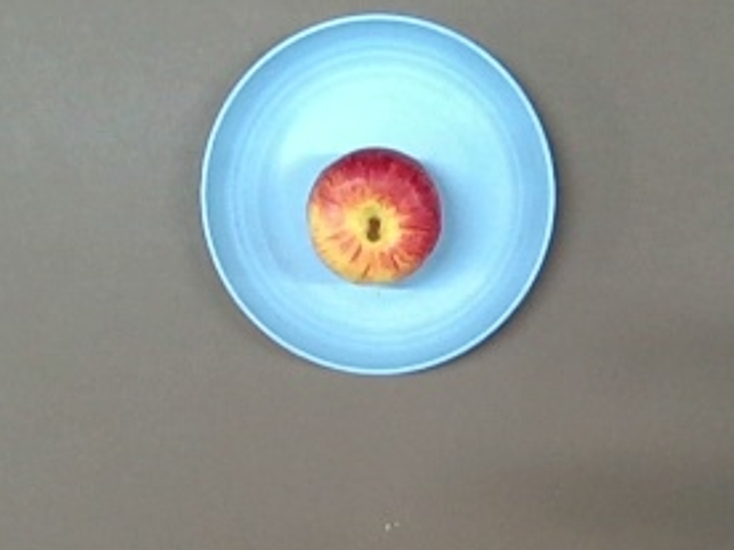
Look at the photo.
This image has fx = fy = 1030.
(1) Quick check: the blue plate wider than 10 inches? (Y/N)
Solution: N
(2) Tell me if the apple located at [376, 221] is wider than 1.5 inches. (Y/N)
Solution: Y
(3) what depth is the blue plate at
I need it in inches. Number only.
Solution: 22.7
